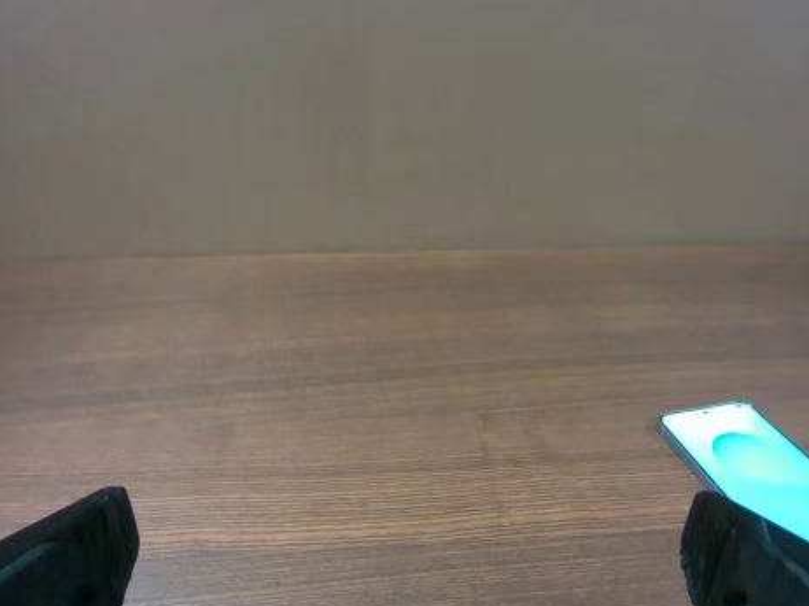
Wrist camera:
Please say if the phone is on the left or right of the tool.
To bring the tool in line with the phone, nudge it right.
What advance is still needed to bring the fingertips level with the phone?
The along-axis distance from the fingertips to the phone works out to 8.0 inches.
